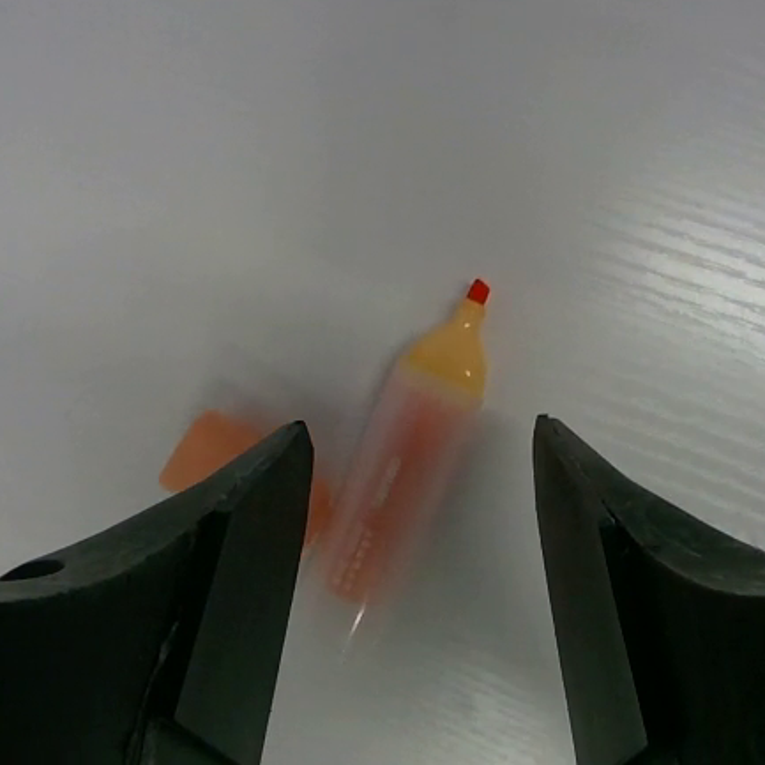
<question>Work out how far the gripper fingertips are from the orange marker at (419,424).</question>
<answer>~2.2 cm.</answer>
